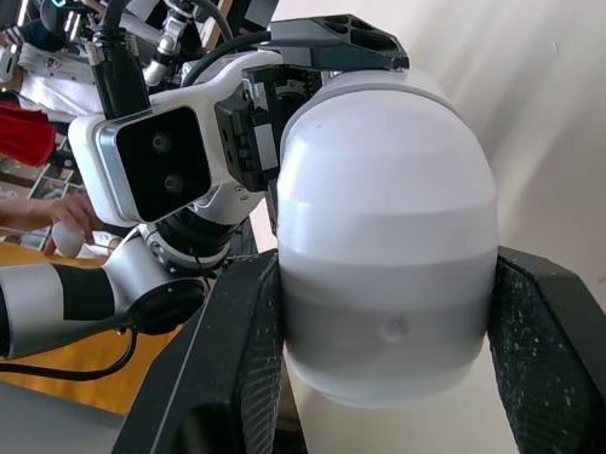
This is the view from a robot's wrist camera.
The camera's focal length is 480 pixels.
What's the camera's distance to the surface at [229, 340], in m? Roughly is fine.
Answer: 0.07 m.
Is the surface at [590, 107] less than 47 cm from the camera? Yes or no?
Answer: Yes.
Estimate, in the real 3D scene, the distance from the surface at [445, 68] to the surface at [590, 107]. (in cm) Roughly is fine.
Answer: 15 cm.
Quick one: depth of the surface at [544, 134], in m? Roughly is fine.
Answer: 0.22 m.
